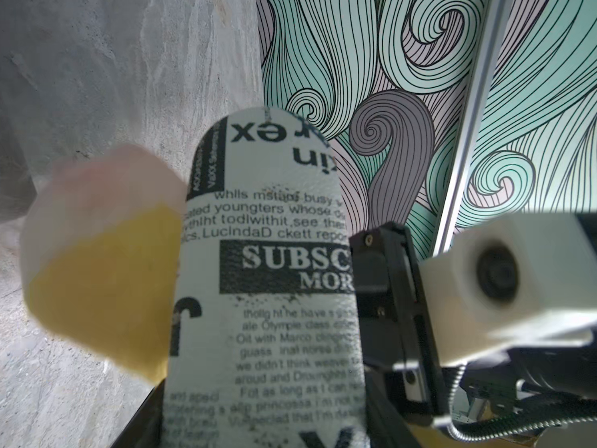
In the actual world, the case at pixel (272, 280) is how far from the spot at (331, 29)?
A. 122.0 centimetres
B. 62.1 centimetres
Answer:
B. 62.1 centimetres
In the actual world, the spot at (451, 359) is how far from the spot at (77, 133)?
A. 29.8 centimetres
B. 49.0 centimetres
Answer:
A. 29.8 centimetres
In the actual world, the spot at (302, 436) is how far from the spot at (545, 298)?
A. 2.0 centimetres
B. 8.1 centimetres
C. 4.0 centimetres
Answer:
B. 8.1 centimetres
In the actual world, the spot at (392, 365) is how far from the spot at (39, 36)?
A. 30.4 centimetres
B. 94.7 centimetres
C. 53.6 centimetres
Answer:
A. 30.4 centimetres
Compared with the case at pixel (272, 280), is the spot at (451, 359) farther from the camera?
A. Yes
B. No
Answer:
A. Yes
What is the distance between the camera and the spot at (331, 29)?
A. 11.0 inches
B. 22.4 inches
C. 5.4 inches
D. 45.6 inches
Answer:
B. 22.4 inches
